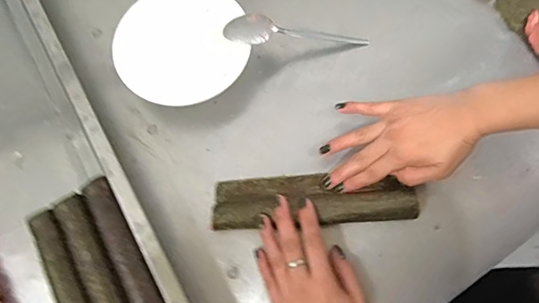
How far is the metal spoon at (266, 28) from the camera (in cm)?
51.8
